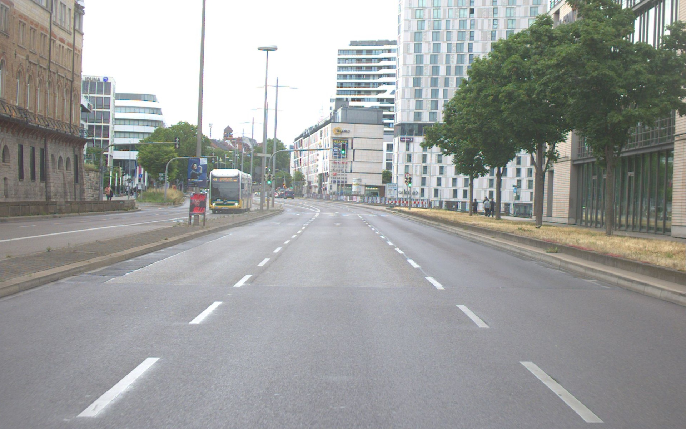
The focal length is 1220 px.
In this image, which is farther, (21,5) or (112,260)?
(21,5)

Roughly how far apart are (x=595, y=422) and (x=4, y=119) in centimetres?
6675

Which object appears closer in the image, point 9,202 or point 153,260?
point 153,260

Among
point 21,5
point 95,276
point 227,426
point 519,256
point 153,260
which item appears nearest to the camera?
point 227,426

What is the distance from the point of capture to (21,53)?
7560 centimetres

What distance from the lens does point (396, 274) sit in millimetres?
23907

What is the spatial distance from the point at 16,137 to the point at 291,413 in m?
68.5

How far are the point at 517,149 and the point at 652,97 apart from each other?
30739mm

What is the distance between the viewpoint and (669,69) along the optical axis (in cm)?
4204

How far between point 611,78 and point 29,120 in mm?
44694

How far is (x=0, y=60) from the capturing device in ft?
235

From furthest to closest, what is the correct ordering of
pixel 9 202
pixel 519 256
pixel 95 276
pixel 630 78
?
pixel 9 202
pixel 630 78
pixel 519 256
pixel 95 276

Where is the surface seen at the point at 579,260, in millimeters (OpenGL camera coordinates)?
(5190, -1077, -26576)

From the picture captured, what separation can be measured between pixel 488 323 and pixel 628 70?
93.2 ft

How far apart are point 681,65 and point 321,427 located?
119ft

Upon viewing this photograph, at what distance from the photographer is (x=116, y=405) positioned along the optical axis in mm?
8827

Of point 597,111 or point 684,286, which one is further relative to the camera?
point 597,111

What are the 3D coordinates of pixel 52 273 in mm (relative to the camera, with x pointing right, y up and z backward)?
(-4868, -1055, -20654)

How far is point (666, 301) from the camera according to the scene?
725 inches

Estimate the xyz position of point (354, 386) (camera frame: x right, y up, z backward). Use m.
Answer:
(0.11, -1.40, -9.83)

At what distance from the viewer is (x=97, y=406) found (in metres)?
8.68

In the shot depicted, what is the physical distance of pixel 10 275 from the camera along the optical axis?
1963cm

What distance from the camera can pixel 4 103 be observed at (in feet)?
237
